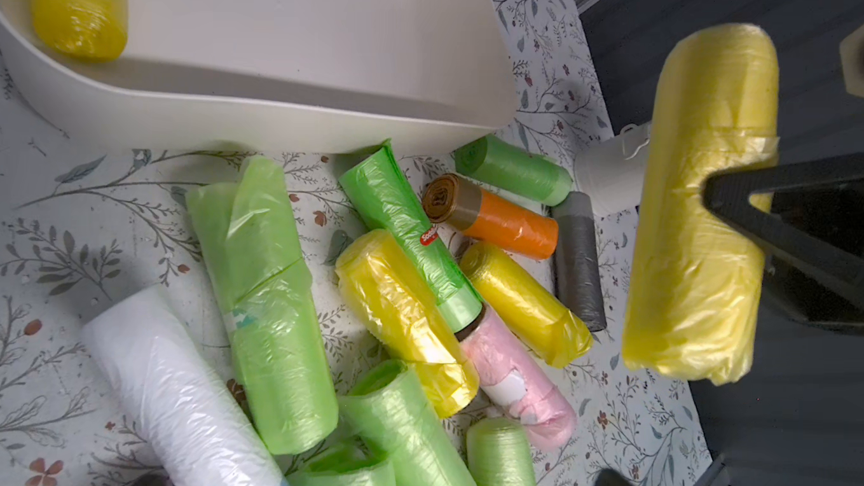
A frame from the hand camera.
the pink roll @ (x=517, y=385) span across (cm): 5
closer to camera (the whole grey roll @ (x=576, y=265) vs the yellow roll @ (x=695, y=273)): yellow roll
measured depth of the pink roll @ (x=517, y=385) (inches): 14
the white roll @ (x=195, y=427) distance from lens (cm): 20
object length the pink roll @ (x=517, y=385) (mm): 123
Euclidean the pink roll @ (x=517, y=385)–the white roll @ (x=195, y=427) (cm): 24
